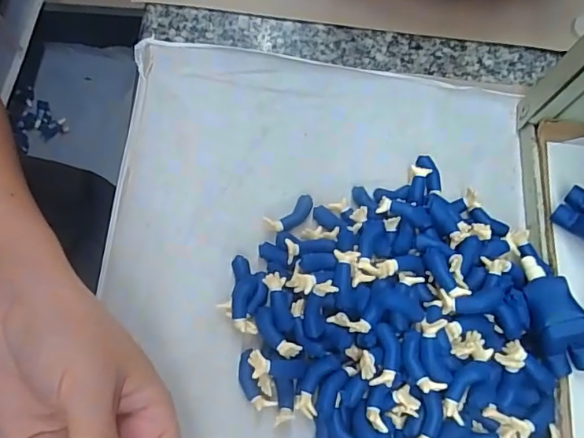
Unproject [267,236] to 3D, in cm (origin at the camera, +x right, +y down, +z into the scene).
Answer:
(-1.3, 0.9, 27.0)

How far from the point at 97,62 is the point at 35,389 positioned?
3.455 feet

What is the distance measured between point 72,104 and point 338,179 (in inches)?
37.41

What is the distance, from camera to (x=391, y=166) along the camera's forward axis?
11.40 inches

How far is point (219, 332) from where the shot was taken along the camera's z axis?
25.6 centimetres

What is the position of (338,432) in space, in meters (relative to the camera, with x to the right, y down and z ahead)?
(0.021, 0.099, 0.232)

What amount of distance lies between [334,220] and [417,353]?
0.269 feet

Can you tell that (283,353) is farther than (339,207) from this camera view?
No

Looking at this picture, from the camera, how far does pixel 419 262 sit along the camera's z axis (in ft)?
0.828

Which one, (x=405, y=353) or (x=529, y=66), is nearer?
(x=405, y=353)

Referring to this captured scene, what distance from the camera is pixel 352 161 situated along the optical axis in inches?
11.48

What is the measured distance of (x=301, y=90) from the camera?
0.988 ft

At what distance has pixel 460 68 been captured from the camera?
316 millimetres

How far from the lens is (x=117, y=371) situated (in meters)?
0.201

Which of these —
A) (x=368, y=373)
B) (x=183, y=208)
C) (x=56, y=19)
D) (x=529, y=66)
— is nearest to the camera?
(x=368, y=373)

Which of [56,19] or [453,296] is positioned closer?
[453,296]

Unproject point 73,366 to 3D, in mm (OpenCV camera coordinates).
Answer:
(-82, 56, 189)

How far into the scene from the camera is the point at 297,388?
9.66 inches

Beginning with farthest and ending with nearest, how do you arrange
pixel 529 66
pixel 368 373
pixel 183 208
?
pixel 529 66 → pixel 183 208 → pixel 368 373

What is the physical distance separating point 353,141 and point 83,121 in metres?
0.919

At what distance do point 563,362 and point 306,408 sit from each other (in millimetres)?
125

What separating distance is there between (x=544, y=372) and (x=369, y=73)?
188 millimetres

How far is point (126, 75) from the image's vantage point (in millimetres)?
1115
